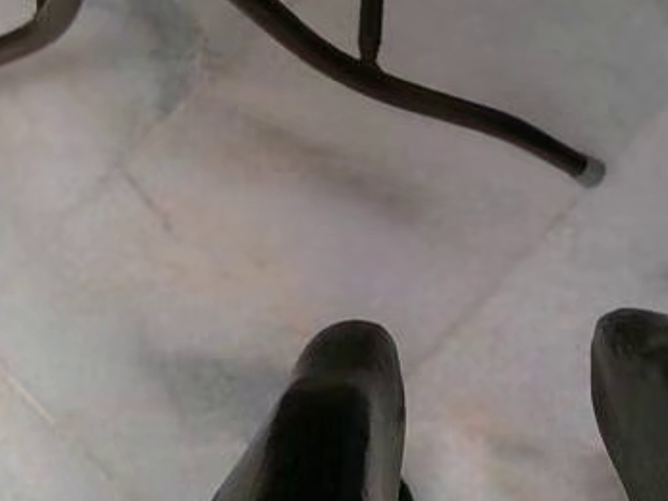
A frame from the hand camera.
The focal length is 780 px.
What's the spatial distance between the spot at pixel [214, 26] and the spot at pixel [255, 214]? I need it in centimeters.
The distance from the spot at pixel [214, 26] to the spot at pixel [255, 214] is 19.0 centimeters.

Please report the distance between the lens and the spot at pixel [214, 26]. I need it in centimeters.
The depth at the spot at pixel [214, 26] is 74.5 centimeters.

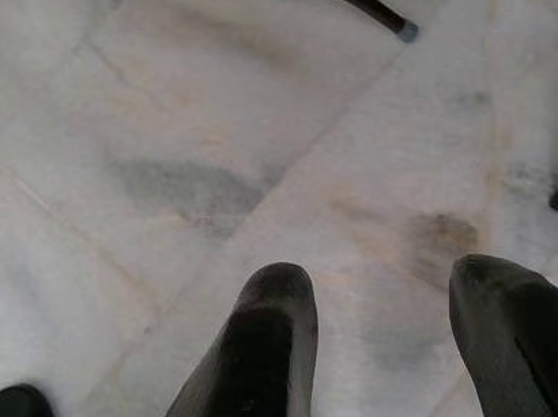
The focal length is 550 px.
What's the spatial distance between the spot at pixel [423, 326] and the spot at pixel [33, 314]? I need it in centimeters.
The distance from the spot at pixel [423, 326] to the spot at pixel [33, 314] is 46.4 centimeters.

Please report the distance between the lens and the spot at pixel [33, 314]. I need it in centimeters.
The depth at the spot at pixel [33, 314] is 67.2 centimeters.

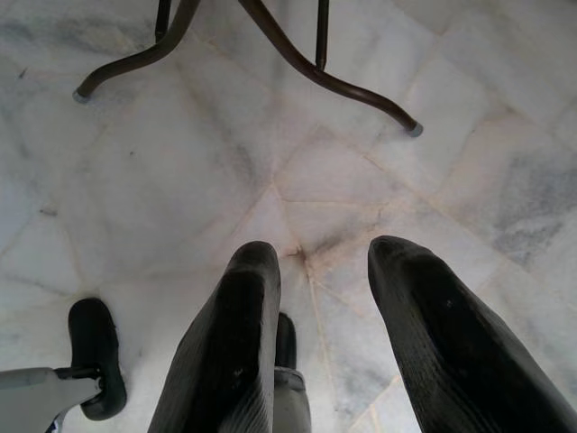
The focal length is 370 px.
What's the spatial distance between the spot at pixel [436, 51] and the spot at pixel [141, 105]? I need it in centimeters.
The distance from the spot at pixel [436, 51] to the spot at pixel [141, 105] is 59.4 centimeters.

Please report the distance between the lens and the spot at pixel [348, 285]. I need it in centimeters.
The depth at the spot at pixel [348, 285] is 63.7 centimeters.

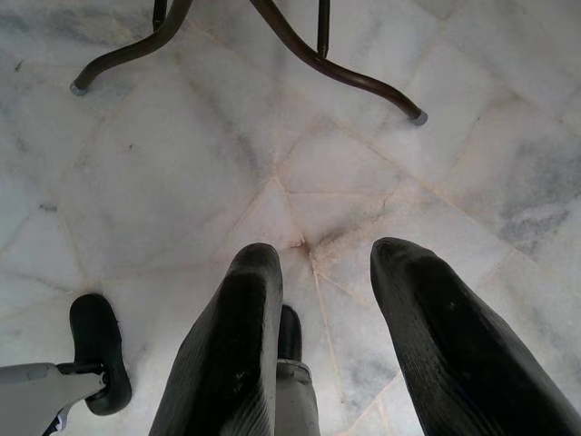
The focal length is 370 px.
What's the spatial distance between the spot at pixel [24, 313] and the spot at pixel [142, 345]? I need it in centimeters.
The distance from the spot at pixel [24, 313] to the spot at pixel [142, 345] is 20.8 centimeters.

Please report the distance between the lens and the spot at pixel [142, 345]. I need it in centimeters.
The depth at the spot at pixel [142, 345] is 61.7 centimeters.

